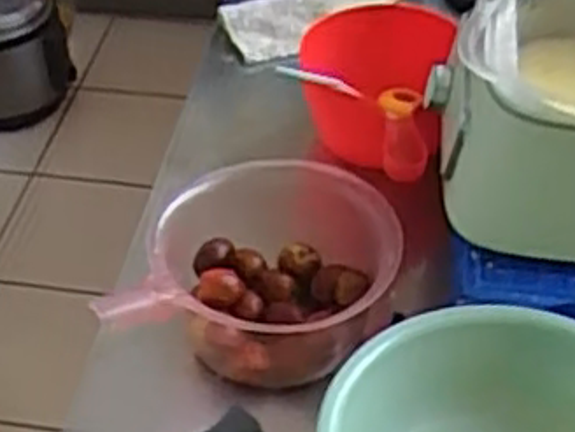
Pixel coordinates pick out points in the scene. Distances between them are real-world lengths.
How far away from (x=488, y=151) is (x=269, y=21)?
1.532ft

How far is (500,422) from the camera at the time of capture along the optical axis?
688 millimetres

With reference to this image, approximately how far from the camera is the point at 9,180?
2269mm

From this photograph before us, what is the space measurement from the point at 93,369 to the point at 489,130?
0.33m

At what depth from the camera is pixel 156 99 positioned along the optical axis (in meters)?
2.39

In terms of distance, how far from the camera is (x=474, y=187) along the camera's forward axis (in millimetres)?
707

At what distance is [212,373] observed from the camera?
760 mm

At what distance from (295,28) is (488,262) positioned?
440mm

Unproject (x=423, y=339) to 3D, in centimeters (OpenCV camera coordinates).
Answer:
(8.8, 8.0, 68.2)

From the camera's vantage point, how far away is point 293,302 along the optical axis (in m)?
0.79

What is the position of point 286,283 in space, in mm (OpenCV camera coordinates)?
(-1, 51, 802)

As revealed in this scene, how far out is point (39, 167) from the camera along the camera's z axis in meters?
2.25

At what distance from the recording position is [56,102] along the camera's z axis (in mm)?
2323

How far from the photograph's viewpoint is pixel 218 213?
81.3 cm

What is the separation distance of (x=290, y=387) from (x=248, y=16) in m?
0.50

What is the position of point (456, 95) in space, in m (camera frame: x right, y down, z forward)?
(0.114, -0.081, 0.727)

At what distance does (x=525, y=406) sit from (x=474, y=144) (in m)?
0.17

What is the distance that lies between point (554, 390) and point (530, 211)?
0.12 metres
